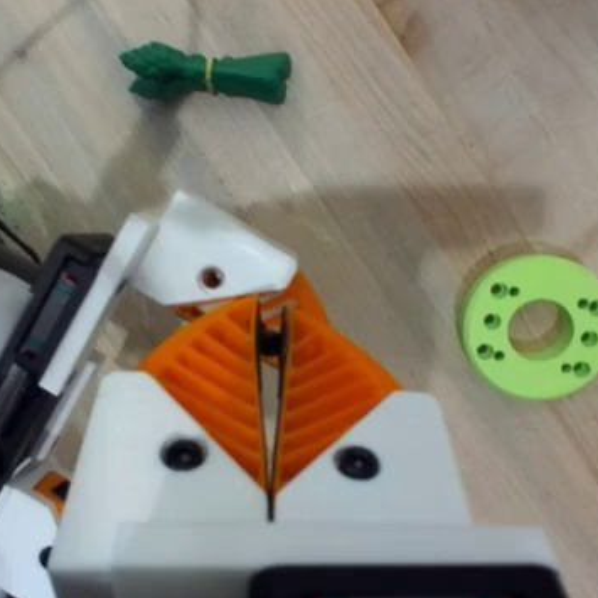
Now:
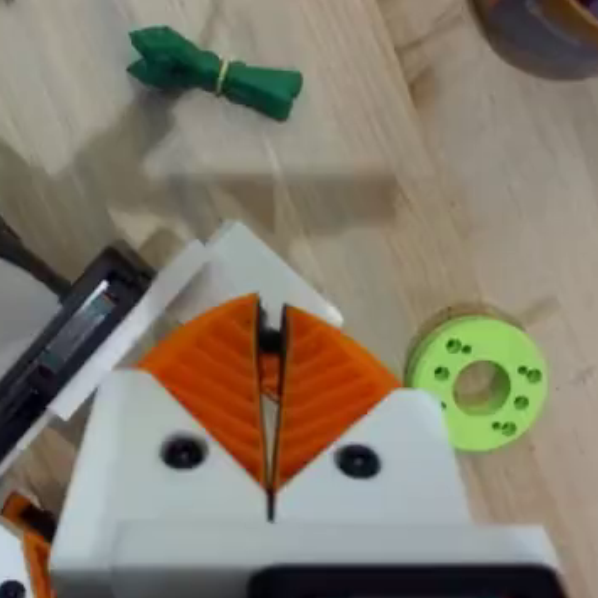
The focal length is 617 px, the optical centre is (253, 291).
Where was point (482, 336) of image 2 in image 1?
[529, 275]
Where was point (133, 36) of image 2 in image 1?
[123, 57]
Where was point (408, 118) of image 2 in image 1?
[405, 69]
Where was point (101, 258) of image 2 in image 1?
[58, 245]
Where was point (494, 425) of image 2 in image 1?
[563, 367]
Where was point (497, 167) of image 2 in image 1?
[512, 96]
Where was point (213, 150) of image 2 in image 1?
[221, 145]
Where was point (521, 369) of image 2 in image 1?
[581, 303]
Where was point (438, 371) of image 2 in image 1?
[489, 319]
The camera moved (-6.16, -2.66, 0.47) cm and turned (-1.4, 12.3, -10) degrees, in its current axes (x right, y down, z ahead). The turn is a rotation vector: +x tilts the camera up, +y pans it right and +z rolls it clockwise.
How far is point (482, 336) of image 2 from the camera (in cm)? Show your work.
In image 1: (529, 275)
Lens distortion: small
Corrected for the turn = (529, 275) rotated by (1.4, -12.3, 10) degrees = (382, 295)
Shift in x = 382 - 482 = -100 px
Pixels from centre = 382 - 253 = 129 px
Depth = (focal length × move right - pixels from centre × move ahead) / shift = (617 × (-6.16) - 129 × 0.47) / (-100) = (-3800.72 - 60.63) / (-100) = -3861.35 / (-100) = 38.6 cm
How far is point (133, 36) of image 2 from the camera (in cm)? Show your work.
In image 1: (123, 57)
Lens distortion: small
Corrected for the turn = (123, 57) rotated by (1.4, -12.3, 10) degrees = (23, -9)
Shift in x = 23 - 133 = -110 px
Pixels from centre = 23 - 253 = -230 px
Depth = (focal length × move right - pixels from centre × move ahead) / shift = (617 × (-6.16) - (-230) × 0.47) / (-110) = (-3800.72 - (-108.1)) / (-110) = -3692.62 / (-110) = 33.6 cm
